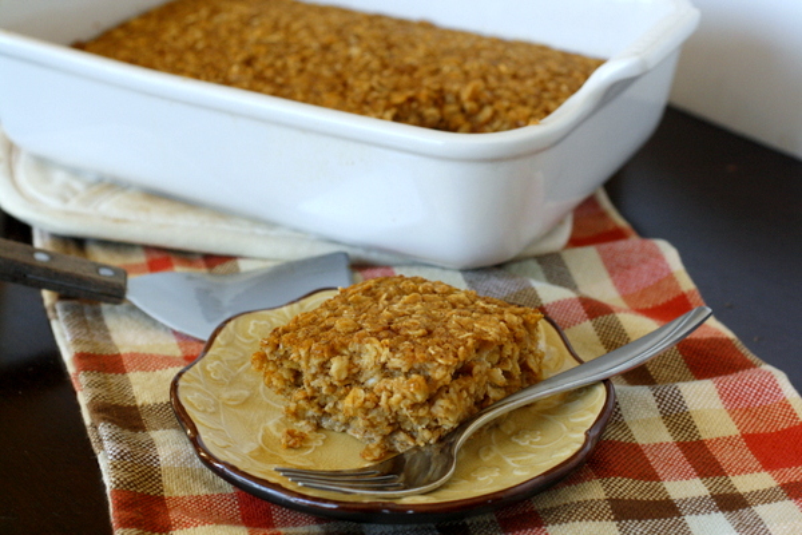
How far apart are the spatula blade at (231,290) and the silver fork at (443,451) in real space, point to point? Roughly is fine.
Estimated: 16 cm.

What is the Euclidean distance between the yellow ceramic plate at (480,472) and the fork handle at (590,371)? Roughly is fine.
Estimated: 6 cm.

